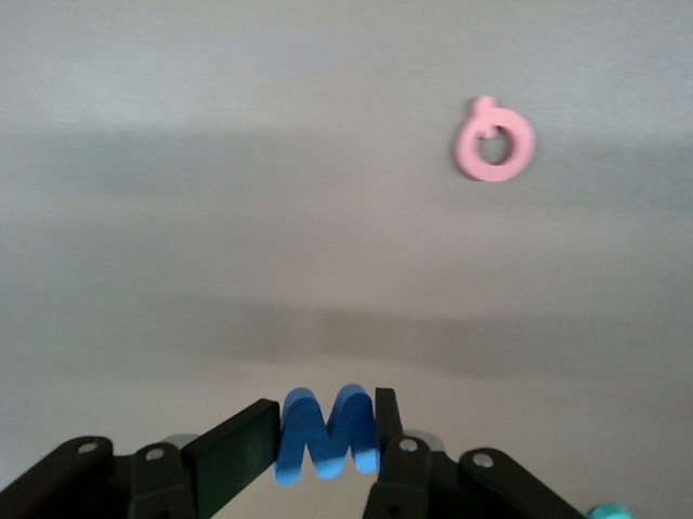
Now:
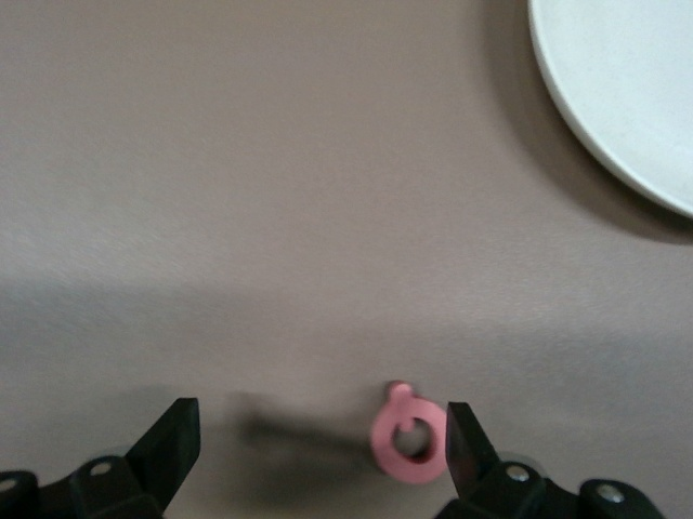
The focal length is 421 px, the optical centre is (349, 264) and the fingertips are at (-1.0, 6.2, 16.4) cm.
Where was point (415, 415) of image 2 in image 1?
[497, 124]
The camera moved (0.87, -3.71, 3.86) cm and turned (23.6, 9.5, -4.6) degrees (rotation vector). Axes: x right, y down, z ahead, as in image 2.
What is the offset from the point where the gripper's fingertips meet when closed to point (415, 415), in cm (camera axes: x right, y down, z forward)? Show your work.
In image 1: (497, 124)
Lens distortion: small
With the camera's turn undone = (497, 124) rotated by (-23.6, -9.5, 4.6) degrees = (420, 313)
Disparity in y = 313 - 415 = -102 px
Pixels from centre = 313 - 264 = 49 px
Depth = (focal length · move down - pixels from centre · move ahead) / disparity = (421 · (-3.71) - 49 · 3.86) / (-102) = (-1561.91 - 189.14) / (-102) = -1751.05 / (-102) = 17.2 cm
Right of the camera = (x - centre x) · depth / focal length = (415 - 349) · 17.2 / 421 = 2.7 cm
Down from the camera = (y - centre y) · depth / focal length = (415 - 264) · 17.2 / 421 = 6.2 cm
From the fingertips = (right, down, depth) - fingertips = (2.7, 6.2, 17.2) - (-1.0, 6.2, 16.4) = (3.7, 0.0, 0.8) cm
Would the fingertips close on that exact spot? maybe
